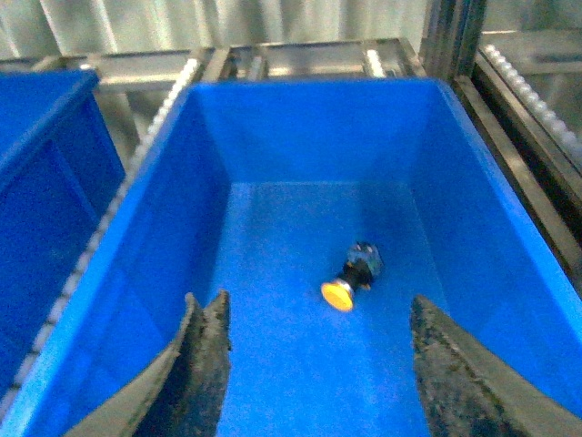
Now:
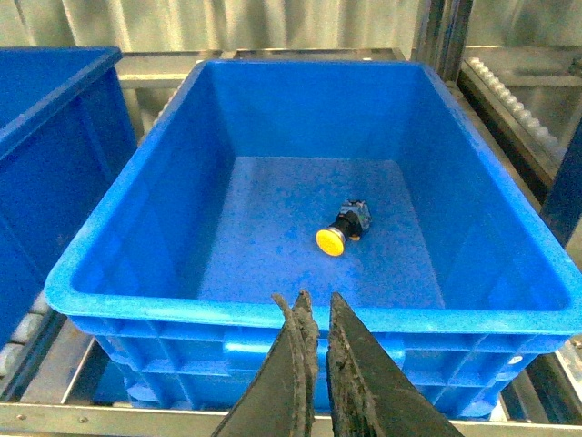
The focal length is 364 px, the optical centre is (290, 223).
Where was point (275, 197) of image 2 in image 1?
[275, 233]
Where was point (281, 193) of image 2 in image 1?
[281, 229]
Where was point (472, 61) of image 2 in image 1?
[487, 49]
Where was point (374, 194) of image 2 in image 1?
[384, 228]
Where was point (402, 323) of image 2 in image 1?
out of view
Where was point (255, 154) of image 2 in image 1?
[251, 180]
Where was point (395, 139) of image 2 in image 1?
[405, 161]
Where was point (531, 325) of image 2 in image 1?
out of view
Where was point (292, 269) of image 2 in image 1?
[295, 329]
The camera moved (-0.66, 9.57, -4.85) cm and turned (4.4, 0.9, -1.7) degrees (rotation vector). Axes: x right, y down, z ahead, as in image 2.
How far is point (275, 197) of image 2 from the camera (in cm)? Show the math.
Match in image 1: (275, 233)
Lens distortion: small
Corrected for the turn = (275, 233) rotated by (-4.4, -0.9, 1.7) degrees = (268, 261)
Parallax in y = 261 - 197 = 64 px
Pixels from centre = 261 - 223 = 38 px
Depth = (focal length * move down - pixels from centre * move ahead) / parallax = (364 * 9.57 - 38 * (-4.85)) / 64 = (3483.48 - (-184.3)) / 64 = 3667.78 / 64 = 57.3 cm
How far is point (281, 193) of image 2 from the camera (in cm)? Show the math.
Match in image 1: (281, 229)
Lens distortion: small
Corrected for the turn = (281, 229) rotated by (-4.4, -0.9, 1.7) degrees = (275, 257)
Parallax in y = 257 - 193 = 64 px
Pixels from centre = 257 - 223 = 34 px
Depth = (focal length * move down - pixels from centre * move ahead) / parallax = (364 * 9.57 - 34 * (-4.85)) / 64 = (3483.48 - (-164.9)) / 64 = 3648.38 / 64 = 57.0 cm
